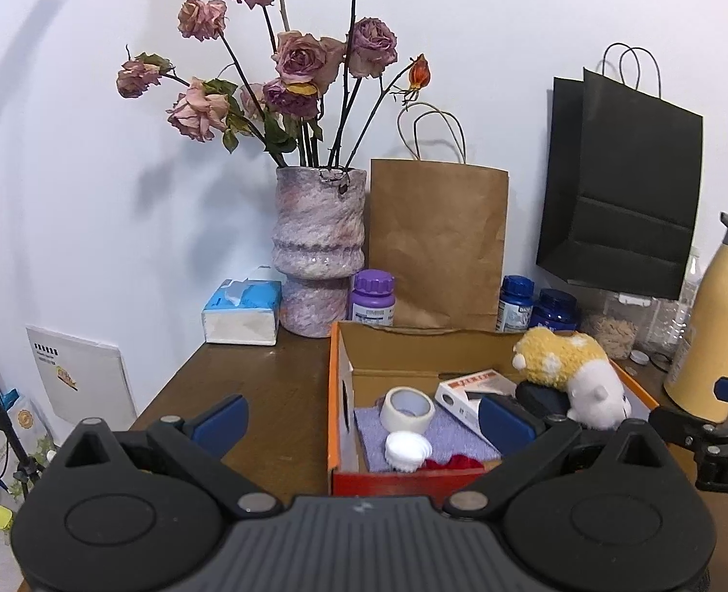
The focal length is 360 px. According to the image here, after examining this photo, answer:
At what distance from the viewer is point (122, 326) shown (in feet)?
2.229

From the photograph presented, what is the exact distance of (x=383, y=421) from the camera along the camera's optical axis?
0.333 meters

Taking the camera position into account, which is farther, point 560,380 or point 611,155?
point 611,155

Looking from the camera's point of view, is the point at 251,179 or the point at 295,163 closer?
the point at 295,163

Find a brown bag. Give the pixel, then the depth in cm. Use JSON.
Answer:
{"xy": [439, 246], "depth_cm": 50.1}

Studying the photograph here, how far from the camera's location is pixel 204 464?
0.069m

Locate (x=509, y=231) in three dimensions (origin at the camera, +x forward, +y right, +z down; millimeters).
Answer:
(561, 241, -108)

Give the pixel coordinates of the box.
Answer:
(340, 372)

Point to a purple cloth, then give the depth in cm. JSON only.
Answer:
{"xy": [458, 440], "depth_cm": 32.4}

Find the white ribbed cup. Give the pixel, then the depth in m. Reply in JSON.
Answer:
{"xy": [408, 449], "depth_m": 0.283}

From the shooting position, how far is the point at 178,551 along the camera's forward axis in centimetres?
4.0

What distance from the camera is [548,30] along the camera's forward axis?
0.428m

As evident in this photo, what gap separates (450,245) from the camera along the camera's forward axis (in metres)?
0.498

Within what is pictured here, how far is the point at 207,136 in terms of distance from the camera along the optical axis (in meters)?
0.348

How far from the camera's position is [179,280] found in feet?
2.076

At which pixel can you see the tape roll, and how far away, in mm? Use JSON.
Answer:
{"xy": [408, 409], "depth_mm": 344}

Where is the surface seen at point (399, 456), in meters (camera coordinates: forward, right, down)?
(0.279, 0.030, 0.133)

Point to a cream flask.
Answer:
(720, 334)

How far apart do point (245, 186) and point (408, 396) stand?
43.3cm

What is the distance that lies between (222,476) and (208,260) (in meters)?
0.615

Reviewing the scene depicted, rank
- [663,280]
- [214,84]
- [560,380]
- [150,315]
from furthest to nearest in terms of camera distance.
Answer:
[150,315] > [663,280] > [214,84] > [560,380]

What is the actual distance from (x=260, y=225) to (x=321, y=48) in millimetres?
340

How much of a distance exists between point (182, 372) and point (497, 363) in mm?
402
